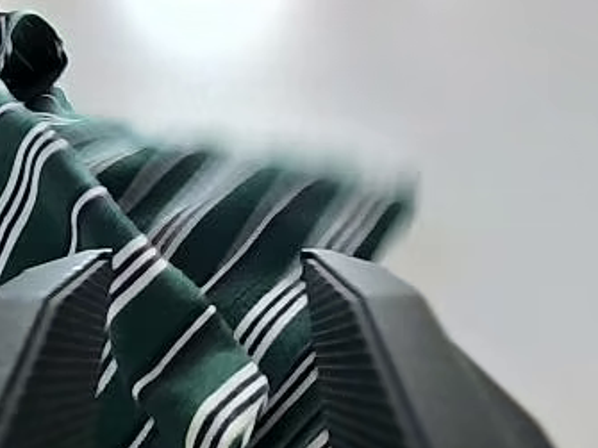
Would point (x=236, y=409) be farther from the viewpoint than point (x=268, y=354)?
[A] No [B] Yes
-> A
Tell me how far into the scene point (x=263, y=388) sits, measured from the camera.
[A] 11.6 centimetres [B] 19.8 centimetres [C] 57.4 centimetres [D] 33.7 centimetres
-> A
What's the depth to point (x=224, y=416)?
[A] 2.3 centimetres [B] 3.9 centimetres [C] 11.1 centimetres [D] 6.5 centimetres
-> C
